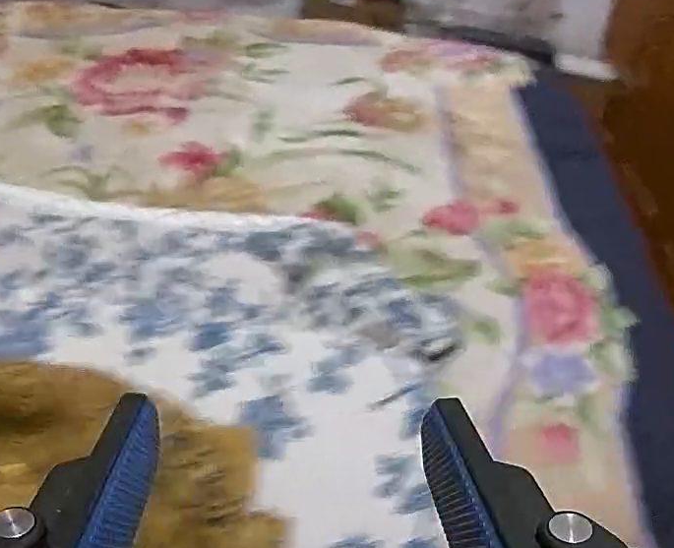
What's the depth of the spot at (51, 28) in this frame? 1.148 m
Can you measure the spot at (557, 49) to the spot at (56, 74)? 1.579 m
As seen in the photo, which lies farther from the camera: the spot at (652, 216) or the spot at (126, 305)? The spot at (652, 216)
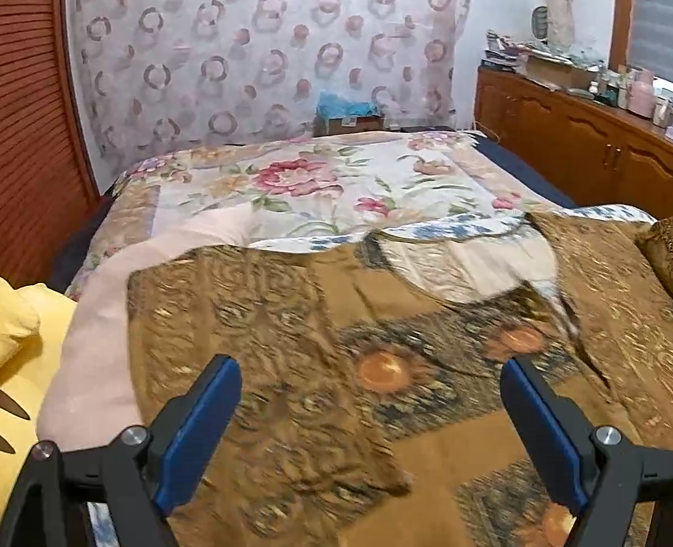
What's the depth of the spot at (430, 200) in this frame? 0.966 m
Can you measure the spot at (377, 44) to the spot at (486, 278)? 1.898 m
As seen in the photo, which lies farther from the camera: the spot at (377, 44) or the spot at (591, 213)? The spot at (377, 44)
